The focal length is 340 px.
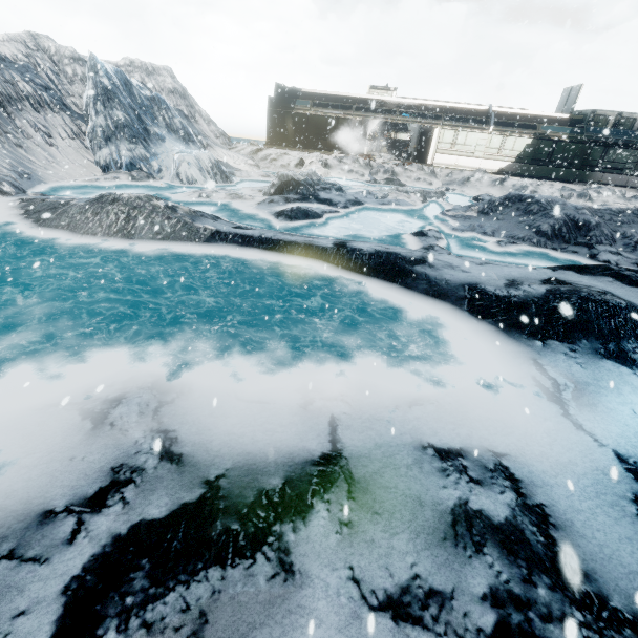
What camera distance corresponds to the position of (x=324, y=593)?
2510mm

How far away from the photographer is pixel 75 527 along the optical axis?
2854 mm

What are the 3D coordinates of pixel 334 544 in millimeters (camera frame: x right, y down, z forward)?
(126, 1897, 2835)

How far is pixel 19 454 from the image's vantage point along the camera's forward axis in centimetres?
359

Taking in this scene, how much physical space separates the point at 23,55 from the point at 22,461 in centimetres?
2389

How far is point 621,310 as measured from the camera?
6733 millimetres

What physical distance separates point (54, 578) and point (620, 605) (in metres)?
4.37

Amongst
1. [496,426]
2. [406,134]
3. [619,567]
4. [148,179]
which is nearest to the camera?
[619,567]

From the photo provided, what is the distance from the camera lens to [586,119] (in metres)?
26.5

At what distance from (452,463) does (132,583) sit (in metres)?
3.25

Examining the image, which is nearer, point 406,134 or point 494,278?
point 494,278

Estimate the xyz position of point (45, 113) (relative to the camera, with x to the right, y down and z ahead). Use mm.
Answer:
(-13279, -9965, 16116)

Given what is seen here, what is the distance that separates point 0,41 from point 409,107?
26.6m

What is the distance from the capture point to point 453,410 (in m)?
4.83

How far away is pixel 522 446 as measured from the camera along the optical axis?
4.35m

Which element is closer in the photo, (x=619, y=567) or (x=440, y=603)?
(x=440, y=603)

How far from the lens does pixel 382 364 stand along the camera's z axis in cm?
578

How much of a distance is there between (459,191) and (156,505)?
25464 mm

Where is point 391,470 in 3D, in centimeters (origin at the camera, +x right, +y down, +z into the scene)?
(79, 165, 368)

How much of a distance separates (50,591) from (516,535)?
381 centimetres

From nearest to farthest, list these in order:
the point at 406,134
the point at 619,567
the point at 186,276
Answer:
the point at 619,567, the point at 186,276, the point at 406,134

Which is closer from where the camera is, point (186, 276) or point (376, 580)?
point (376, 580)

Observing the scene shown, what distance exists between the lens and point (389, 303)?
306 inches
